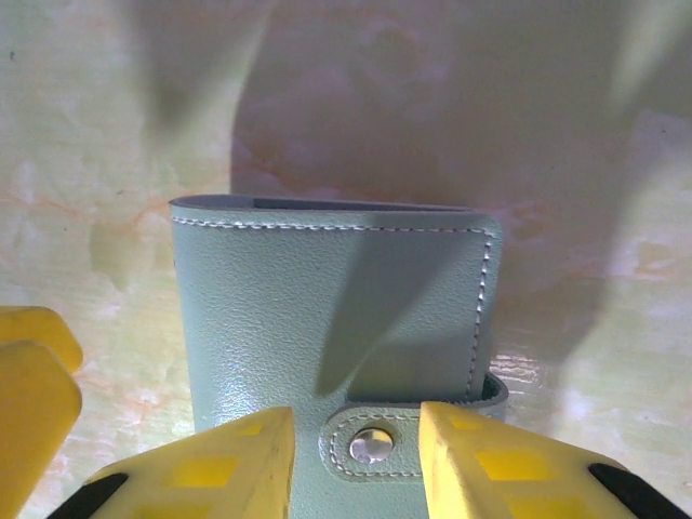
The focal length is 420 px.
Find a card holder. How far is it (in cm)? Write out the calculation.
Location: (344, 313)
Endpoints: (188, 360), (489, 350)
Apparent span = sqrt((489 - 188)^2 + (360 - 350)^2) = 301 px
Real span ≈ 7.0 cm
Distance = focal length * real span / apparent span = 420 * 7.0 / 301 = 9.8 cm
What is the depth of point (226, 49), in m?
0.10
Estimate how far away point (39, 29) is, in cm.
10.6
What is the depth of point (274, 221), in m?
0.09
